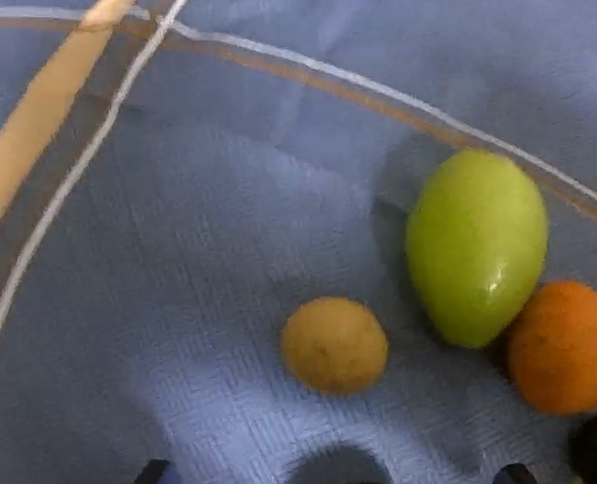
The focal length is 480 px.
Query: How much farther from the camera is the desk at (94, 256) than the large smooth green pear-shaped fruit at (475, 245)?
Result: 28 millimeters.
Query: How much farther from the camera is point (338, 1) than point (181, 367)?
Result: 49 millimeters.
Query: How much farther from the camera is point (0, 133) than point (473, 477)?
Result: 39 millimeters.
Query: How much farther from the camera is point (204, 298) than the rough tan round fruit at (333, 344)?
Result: 24 millimeters.
